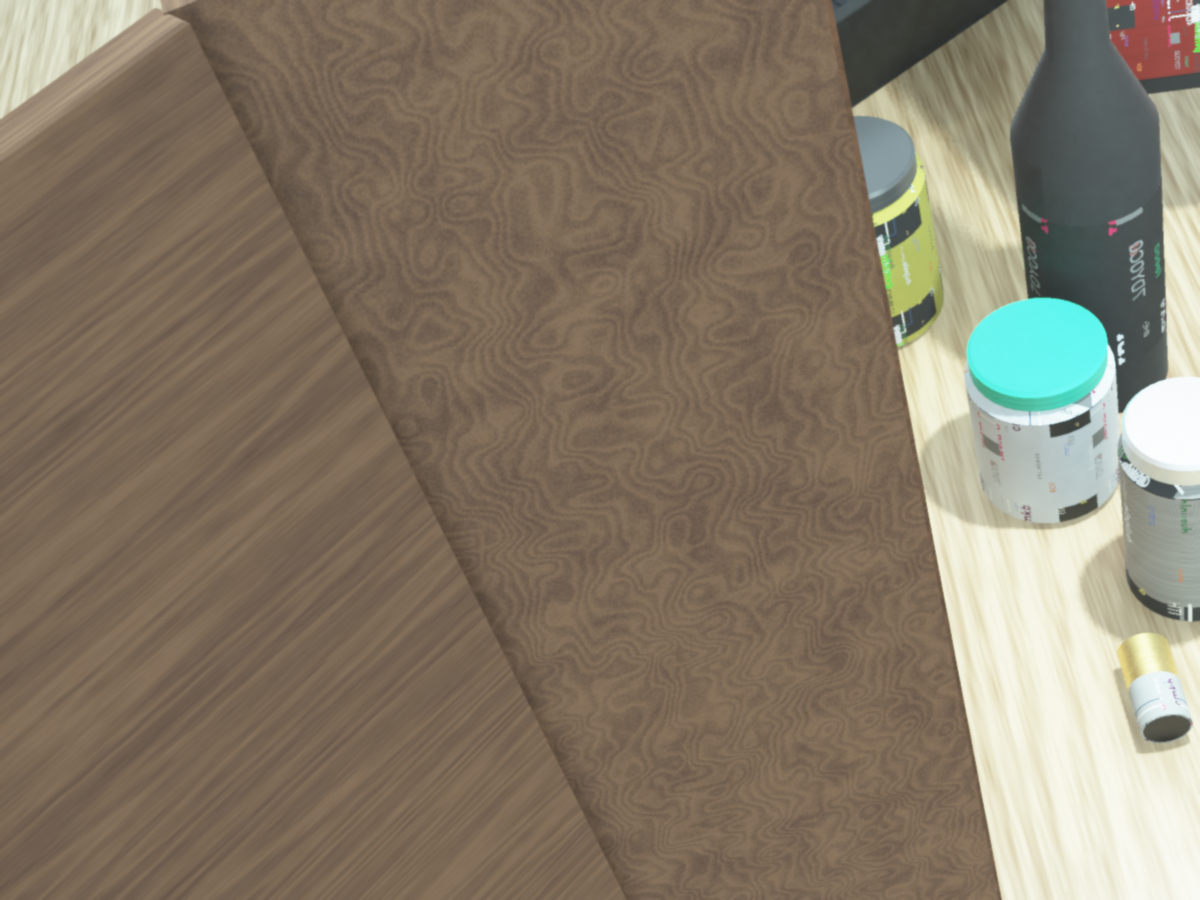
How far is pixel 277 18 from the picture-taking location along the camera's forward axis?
0.439 metres

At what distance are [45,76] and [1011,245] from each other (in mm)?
894

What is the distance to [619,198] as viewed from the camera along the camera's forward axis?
50.4cm

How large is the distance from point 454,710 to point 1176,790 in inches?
17.83

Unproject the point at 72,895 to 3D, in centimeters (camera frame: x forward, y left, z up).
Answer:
(52.0, 14.9, -12.6)

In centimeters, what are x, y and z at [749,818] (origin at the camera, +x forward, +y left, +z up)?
(73.2, -6.0, -14.7)

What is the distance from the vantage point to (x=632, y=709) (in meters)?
0.662

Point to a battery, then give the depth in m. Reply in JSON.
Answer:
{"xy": [1154, 688], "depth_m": 0.914}

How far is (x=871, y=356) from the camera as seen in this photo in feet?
1.883

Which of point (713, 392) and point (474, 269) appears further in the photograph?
point (713, 392)

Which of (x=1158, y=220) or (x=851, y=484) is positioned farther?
(x=1158, y=220)

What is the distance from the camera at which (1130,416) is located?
0.901 m

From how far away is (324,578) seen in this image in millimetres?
537

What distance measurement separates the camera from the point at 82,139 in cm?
42.0

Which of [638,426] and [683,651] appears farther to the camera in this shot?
[683,651]

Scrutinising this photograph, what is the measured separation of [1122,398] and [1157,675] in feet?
0.660

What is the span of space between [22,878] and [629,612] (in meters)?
0.217

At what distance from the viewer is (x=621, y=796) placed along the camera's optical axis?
697 millimetres
